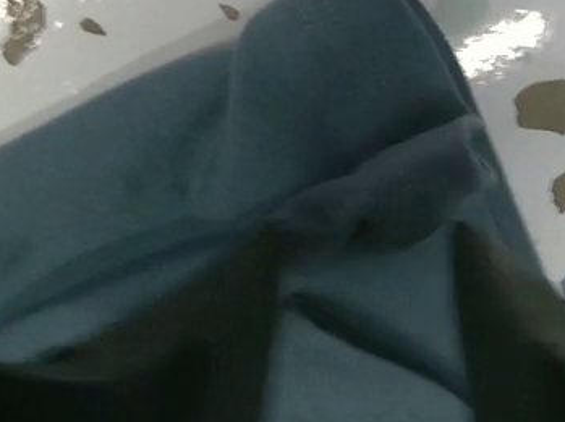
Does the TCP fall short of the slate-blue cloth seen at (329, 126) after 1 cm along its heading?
Yes.
